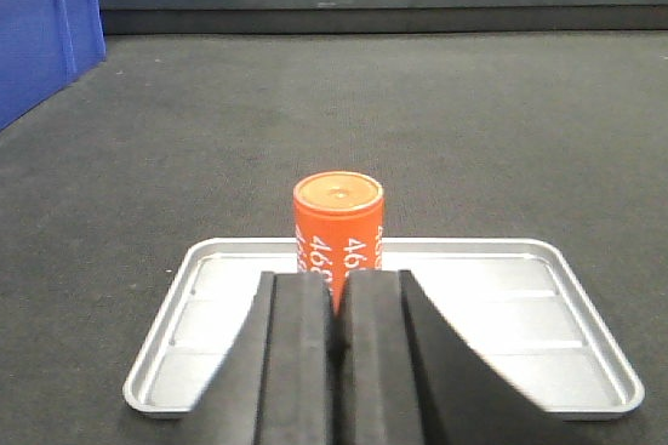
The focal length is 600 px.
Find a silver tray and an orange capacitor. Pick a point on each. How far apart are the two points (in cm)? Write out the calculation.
Silver tray: pixel (524, 302), depth ≈ 34.6 cm
Orange capacitor: pixel (337, 228), depth ≈ 28.5 cm
Offset in the image plane ≈ 11.9 cm
Depth offset = 34.6 - 28.5 = 6.1 cm
Straight-line distance = √(offset in the image plane² + depth offset²) = √(11.9² + 6.1²) = 13.4 cm
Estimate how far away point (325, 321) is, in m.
0.093
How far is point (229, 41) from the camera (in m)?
0.959
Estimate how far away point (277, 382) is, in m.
0.080
